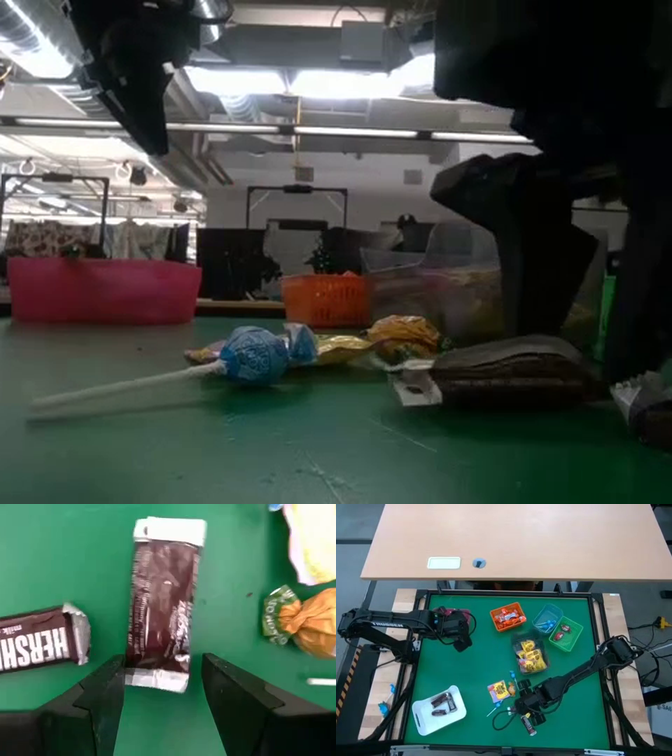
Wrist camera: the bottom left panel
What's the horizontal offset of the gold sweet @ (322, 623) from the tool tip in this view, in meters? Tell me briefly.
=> It's 0.065 m to the right.
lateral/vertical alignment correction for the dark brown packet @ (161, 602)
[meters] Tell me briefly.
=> Jog 0.001 m to the left and 0.031 m up.
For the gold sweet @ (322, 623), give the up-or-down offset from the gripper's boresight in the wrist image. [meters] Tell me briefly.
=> Target offset 0.025 m up.
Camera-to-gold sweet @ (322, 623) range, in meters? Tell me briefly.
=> 0.094 m.
